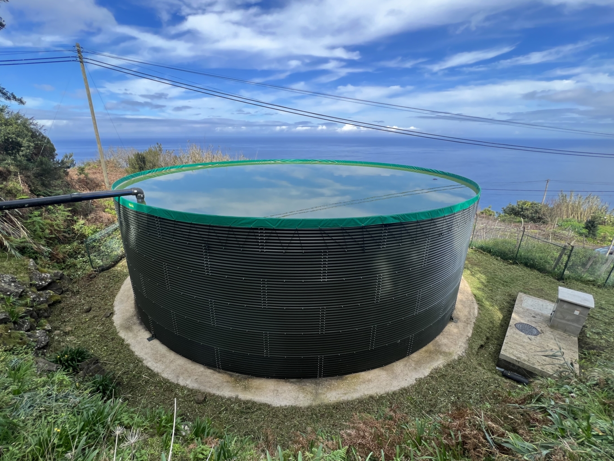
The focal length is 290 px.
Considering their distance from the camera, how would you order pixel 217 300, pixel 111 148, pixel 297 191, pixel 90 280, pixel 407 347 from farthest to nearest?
1. pixel 111 148
2. pixel 90 280
3. pixel 297 191
4. pixel 407 347
5. pixel 217 300

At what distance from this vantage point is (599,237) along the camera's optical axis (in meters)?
20.0

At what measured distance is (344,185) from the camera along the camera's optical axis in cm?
902

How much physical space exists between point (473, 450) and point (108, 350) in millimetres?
7548

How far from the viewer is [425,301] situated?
265 inches

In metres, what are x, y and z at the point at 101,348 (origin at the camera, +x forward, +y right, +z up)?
(6.88, -4.94, -2.84)

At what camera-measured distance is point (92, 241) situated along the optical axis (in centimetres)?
1086

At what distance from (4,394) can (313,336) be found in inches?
179

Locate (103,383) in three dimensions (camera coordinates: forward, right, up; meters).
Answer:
(5.44, -3.88, -2.91)

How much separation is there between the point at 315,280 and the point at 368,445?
2.71m

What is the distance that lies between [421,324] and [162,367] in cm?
602

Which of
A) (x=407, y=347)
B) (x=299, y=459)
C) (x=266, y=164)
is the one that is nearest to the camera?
(x=299, y=459)

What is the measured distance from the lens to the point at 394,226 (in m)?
5.61

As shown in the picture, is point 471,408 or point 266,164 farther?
point 266,164

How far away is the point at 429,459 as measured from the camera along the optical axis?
3077 mm

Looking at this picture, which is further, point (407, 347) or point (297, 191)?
point (297, 191)

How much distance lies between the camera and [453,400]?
5778 mm

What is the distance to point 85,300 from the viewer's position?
874 centimetres

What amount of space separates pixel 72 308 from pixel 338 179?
8.96 meters

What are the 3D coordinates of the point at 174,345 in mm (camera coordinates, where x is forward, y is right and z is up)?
(6824, -3144, -2740)

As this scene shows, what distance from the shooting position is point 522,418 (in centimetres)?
312

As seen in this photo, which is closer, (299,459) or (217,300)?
(299,459)

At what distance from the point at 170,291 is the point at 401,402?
17.3 ft
